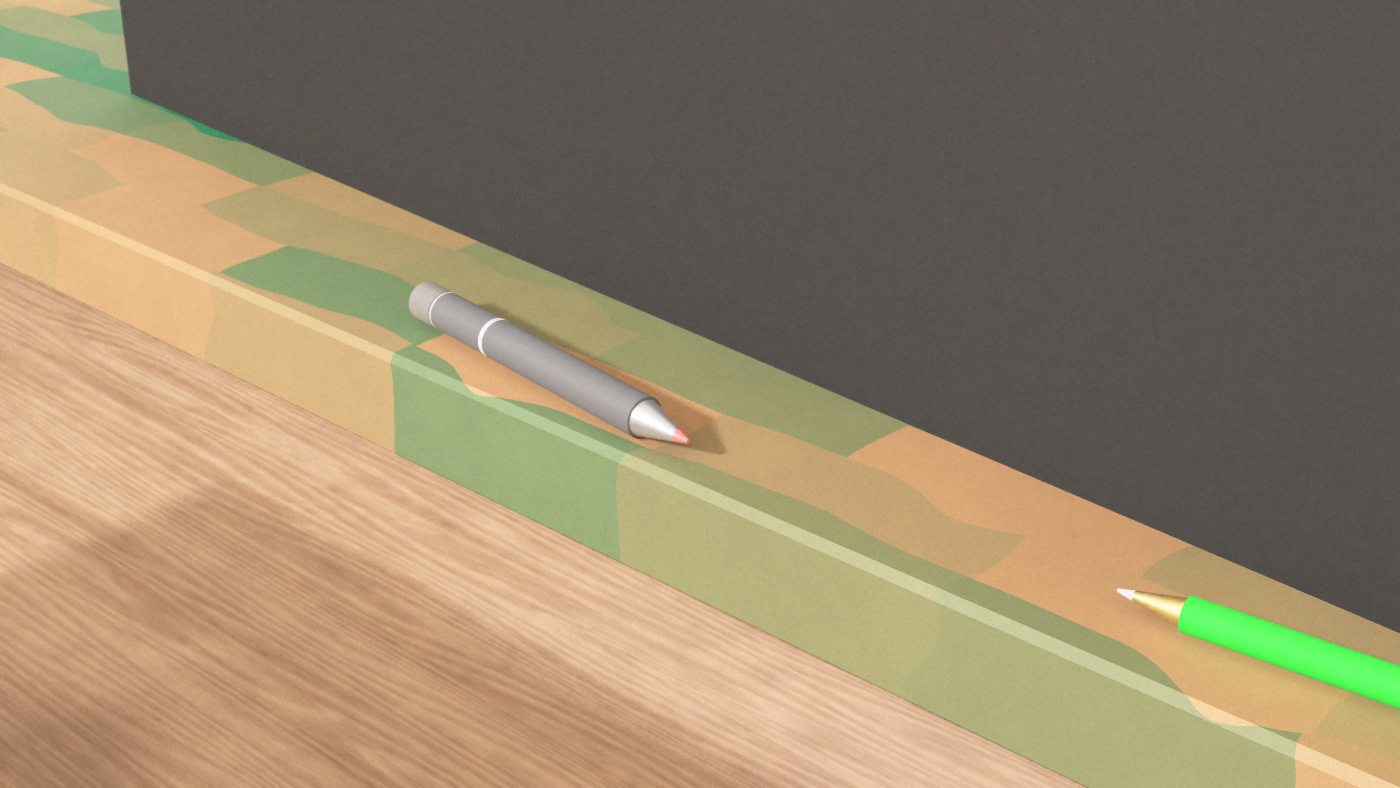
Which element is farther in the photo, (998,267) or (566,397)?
(566,397)

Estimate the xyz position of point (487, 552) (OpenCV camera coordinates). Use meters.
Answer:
(-0.235, 0.176, 2.021)

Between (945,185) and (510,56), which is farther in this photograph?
(510,56)

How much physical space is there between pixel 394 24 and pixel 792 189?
0.533ft

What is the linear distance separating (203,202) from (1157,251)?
320mm

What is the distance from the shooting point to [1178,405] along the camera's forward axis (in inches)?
14.77

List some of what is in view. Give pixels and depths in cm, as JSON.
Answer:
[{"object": "pen", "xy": [544, 364], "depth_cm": 44.1}]

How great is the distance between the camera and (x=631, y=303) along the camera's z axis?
1.628 ft

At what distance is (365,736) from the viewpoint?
5.618 feet

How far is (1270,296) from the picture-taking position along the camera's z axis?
0.352 metres

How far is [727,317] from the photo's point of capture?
0.469m

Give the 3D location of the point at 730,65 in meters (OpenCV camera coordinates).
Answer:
(0.007, -0.079, 0.441)

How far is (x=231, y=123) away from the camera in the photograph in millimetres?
627

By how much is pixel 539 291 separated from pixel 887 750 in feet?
4.162

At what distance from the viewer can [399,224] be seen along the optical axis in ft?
1.813

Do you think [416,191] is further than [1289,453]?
Yes

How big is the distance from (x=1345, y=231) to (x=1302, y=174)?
1.3 cm

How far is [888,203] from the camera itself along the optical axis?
16.42 inches
